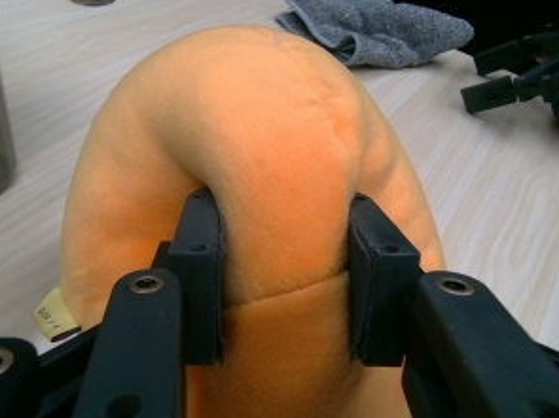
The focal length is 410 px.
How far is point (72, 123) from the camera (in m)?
0.288
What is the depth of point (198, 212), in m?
0.089
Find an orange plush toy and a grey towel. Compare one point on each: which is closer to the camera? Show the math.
Orange plush toy: pixel (239, 116), depth ~ 8.8 cm
Grey towel: pixel (383, 34), depth ~ 41.6 cm
Compare the depths: 8.8 < 41.6
Closer to the camera: orange plush toy
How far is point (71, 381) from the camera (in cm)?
6.6
